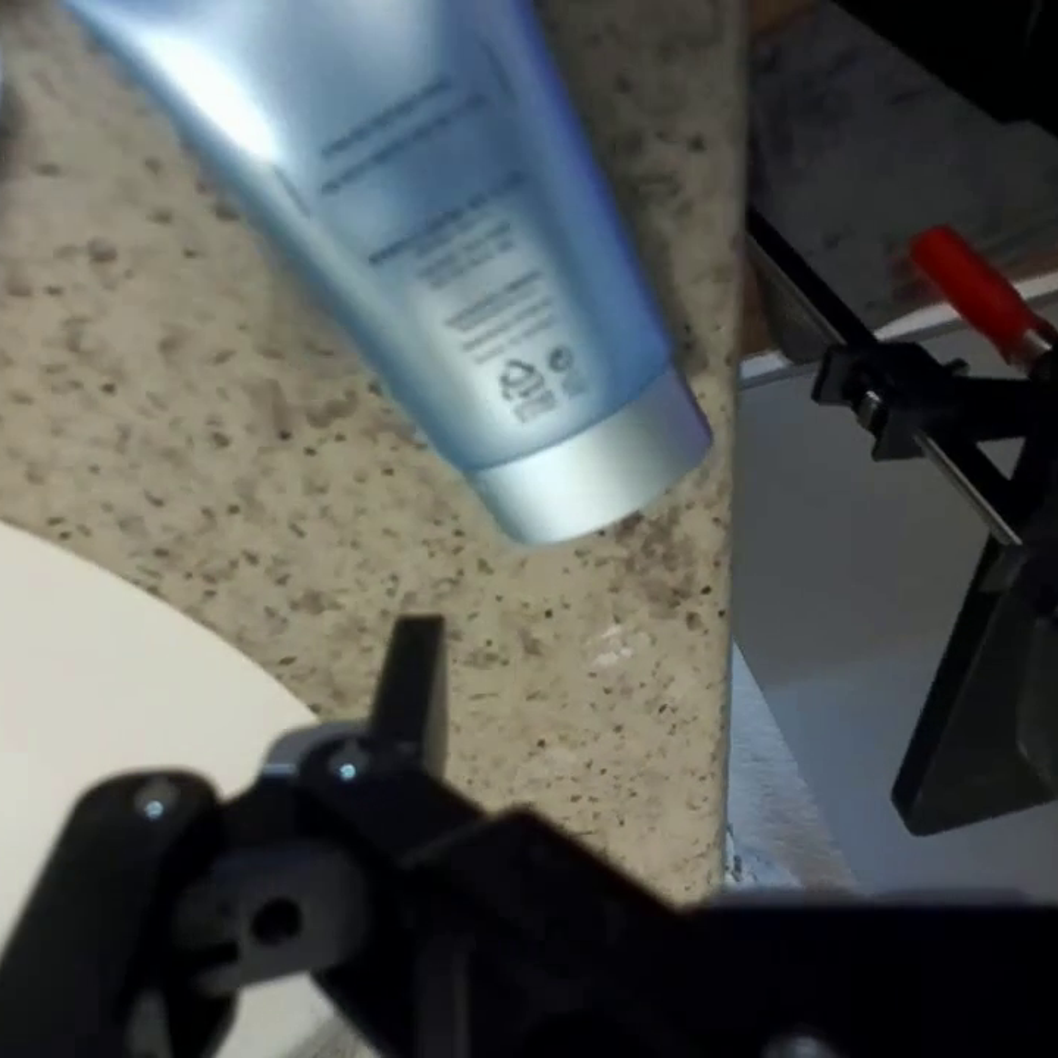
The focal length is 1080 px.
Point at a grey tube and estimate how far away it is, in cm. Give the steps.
Pixel: (440, 257)
Edge pixels: (312, 290), (560, 83)
Apparent size = sqrt((560 - 312)^2 + (290 - 83)^2) = 323 px
Actual size: about 4.4 cm
Depth = focal length * actual size / apparent size = 1080 * 4.4 / 323 = 14.7 cm
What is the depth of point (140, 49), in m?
0.13
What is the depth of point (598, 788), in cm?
30.2
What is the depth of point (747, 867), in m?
0.76
